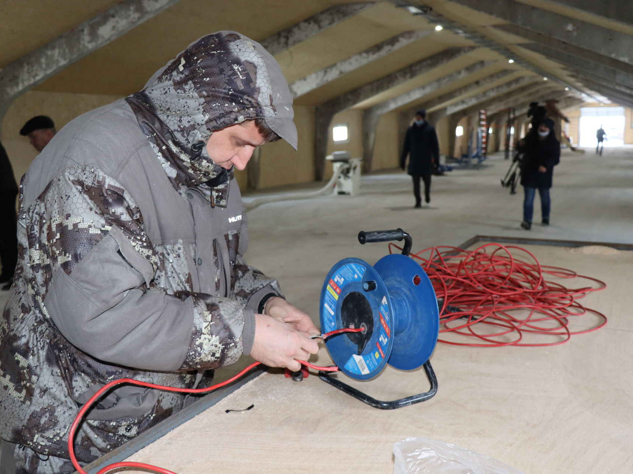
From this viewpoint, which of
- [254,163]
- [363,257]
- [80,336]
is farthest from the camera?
[254,163]

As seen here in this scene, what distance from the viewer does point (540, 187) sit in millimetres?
5851

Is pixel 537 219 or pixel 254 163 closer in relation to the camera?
pixel 537 219

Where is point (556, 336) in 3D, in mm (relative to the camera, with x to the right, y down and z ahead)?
(721, 300, 1686)

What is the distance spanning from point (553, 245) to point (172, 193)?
240 cm

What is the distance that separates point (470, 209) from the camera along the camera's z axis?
25.7 ft

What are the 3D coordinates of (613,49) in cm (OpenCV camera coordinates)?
(327, -207, 617)

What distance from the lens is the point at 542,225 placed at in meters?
6.26

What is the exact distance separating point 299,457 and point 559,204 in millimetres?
7802

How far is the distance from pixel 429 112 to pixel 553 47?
33.5ft

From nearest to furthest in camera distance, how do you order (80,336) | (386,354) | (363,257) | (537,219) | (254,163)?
1. (80,336)
2. (386,354)
3. (363,257)
4. (537,219)
5. (254,163)

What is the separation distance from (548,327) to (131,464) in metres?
1.32

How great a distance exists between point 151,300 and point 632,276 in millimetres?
2092

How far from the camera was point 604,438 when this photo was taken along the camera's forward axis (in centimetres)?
111

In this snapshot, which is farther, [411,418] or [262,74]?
[411,418]

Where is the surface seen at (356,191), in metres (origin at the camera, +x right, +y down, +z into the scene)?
(0.71, -0.80, 9.93)

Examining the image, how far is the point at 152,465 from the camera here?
3.30ft

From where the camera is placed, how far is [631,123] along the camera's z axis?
1281 inches

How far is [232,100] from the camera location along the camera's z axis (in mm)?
975

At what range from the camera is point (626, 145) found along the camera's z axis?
3186 centimetres

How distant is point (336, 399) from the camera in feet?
4.22

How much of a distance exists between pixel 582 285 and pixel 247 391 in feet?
4.97
